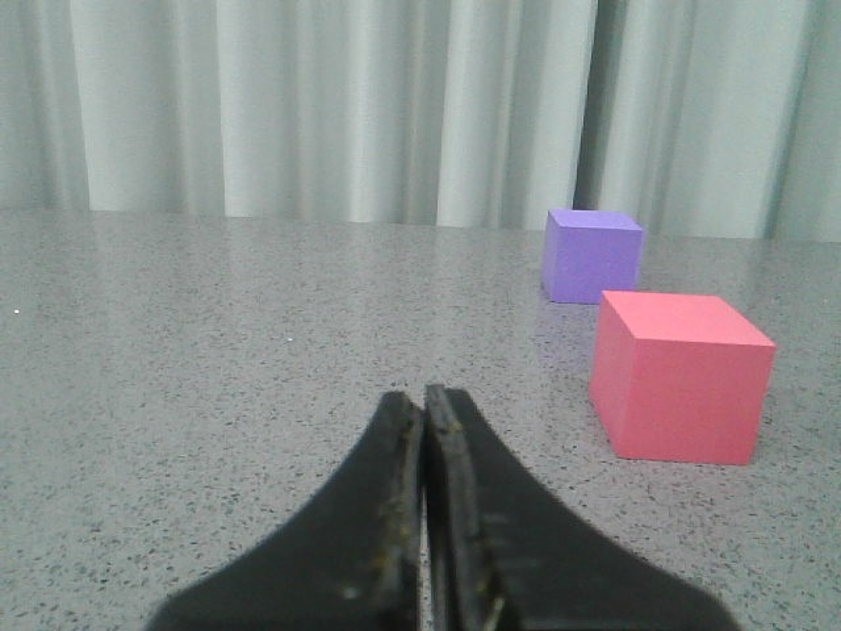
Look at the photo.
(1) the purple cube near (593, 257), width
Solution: approximately 7 centimeters
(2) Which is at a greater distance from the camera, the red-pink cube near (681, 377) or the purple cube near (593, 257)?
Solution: the purple cube
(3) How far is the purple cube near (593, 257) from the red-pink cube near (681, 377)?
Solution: approximately 20 centimeters
